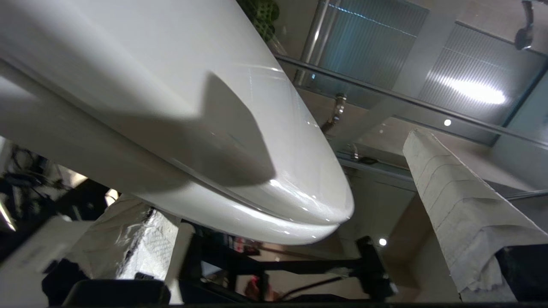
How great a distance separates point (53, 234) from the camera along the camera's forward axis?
1.453 ft

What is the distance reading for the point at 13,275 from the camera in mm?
382

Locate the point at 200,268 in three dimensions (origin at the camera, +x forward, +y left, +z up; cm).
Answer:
(40.2, 10.8, -16.1)

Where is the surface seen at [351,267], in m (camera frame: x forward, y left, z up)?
(0.452, -0.125, -0.178)

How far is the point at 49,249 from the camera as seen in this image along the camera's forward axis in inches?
16.67

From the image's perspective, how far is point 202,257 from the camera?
0.43 m

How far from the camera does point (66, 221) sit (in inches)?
18.56

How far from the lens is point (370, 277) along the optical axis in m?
0.41

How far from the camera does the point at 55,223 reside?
461mm

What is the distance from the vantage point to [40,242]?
427mm

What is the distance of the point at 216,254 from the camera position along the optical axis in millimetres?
445
